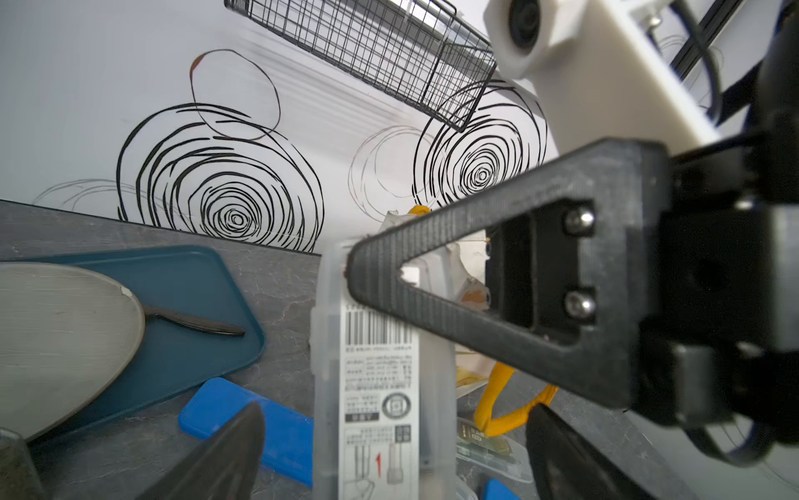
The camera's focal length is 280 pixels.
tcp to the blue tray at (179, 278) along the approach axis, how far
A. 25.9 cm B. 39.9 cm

A. 25.9 cm

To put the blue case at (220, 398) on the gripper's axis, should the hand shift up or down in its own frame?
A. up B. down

B. down

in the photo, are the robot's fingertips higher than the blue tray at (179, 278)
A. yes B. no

B. no

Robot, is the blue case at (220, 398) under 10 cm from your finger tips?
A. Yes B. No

B. No

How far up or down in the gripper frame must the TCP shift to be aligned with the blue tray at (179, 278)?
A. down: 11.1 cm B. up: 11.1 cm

A. down: 11.1 cm

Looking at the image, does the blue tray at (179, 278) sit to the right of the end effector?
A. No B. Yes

A. No

